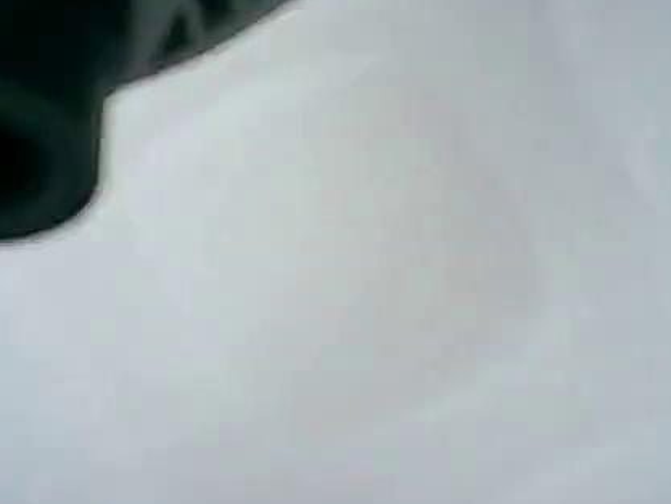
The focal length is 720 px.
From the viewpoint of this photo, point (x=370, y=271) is 23 centimeters away.
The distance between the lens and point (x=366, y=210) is 23 centimeters.
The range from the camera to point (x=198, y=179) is 22 centimeters.
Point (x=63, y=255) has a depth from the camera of 22 centimeters.
